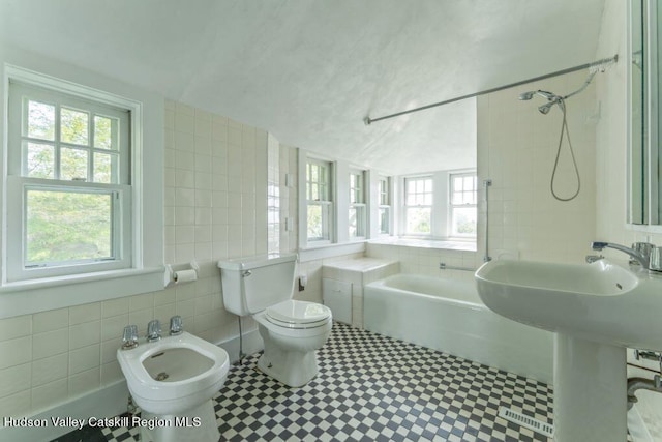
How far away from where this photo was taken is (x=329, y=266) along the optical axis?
2986 millimetres

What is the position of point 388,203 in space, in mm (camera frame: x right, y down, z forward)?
(894, -274, 4215)

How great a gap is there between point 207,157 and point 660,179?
2271mm

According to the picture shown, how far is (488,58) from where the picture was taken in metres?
2.02

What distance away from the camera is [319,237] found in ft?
10.5

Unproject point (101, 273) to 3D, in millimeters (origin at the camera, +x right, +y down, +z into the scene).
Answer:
(-1279, 295, 1511)

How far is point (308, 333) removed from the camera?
171 centimetres

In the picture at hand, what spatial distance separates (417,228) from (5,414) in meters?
4.11

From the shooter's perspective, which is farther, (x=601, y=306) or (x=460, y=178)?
(x=460, y=178)

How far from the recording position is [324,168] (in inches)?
128

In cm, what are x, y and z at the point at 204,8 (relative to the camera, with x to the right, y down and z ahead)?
(-63, -105, 134)

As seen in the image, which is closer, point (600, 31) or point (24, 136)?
point (24, 136)

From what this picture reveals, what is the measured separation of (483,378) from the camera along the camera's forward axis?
6.13 ft

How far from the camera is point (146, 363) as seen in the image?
1490 millimetres

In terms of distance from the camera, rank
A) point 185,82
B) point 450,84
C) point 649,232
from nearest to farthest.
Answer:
point 649,232 → point 185,82 → point 450,84

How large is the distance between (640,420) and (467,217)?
286 centimetres

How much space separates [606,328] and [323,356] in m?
1.87

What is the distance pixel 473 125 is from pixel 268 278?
256 cm

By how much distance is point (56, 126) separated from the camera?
1453 millimetres

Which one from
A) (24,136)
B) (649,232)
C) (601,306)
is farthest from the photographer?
(24,136)

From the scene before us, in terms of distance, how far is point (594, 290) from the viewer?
3.41ft

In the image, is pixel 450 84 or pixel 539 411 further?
pixel 450 84

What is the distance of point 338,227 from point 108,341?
2.26 metres
